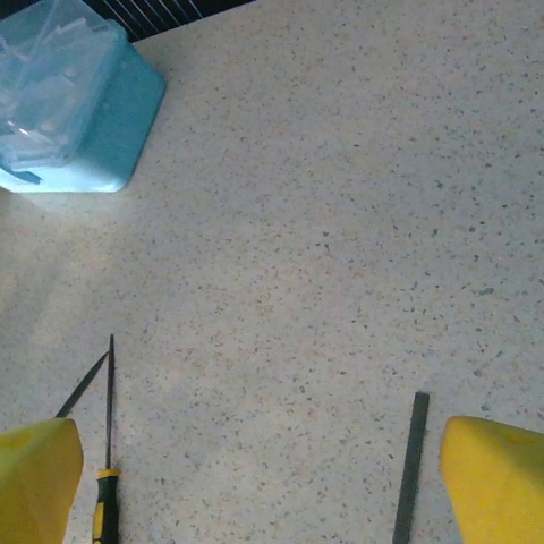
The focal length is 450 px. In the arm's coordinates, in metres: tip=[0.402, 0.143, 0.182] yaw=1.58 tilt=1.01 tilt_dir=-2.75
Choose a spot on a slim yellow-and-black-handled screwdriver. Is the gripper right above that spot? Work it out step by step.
Slim yellow-and-black-handled screwdriver: at (107, 509)
Spot straight below the gripper: (431, 467)
Error right in the image: about -0.223 m
Error up in the image: about -0.022 m
Image right, in the arm's axes = (cos(yaw), sin(yaw)) = (cos(1.58), sin(1.58)) = (-0.009, 1.000)
Image up, in the arm's axes = (-sin(yaw), cos(yaw)) = (-1.000, -0.009)
Move = error right * image right + error up * image up = -0.223 * (-0.009, 1.000) + (-0.022) * (-1.000, -0.009) = (0.024, -0.223) m
Goal = tip + move = (0.402, 0.143) + (0.024, -0.223) = (0.426, -0.080) m
Distance to move = sqrt(0.024^2 + (-0.223)^2) = 0.224 m
Lined up (within 0.02 m)? 0.224 >= 0.02, so no
